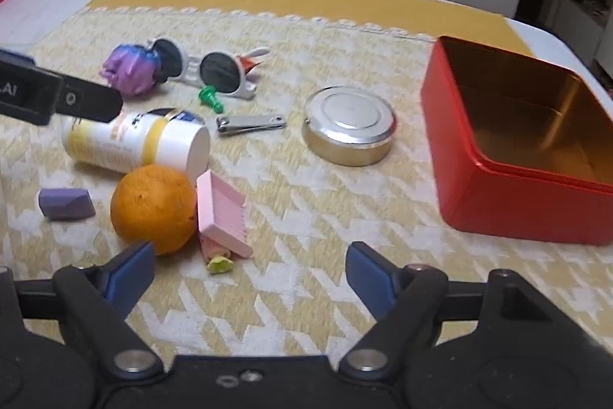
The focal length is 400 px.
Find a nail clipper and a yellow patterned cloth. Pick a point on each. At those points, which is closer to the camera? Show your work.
Nail clipper: at (252, 124), depth ≈ 31.9 cm
Yellow patterned cloth: at (313, 296), depth ≈ 21.6 cm
Depths: 21.6 < 31.9
Closer: yellow patterned cloth
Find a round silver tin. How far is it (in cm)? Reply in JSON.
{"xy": [349, 124], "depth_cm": 29.2}
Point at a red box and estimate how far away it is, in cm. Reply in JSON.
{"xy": [525, 143], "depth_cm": 31.1}
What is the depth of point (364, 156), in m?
0.288
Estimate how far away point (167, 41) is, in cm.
36.3
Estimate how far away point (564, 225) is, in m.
0.219
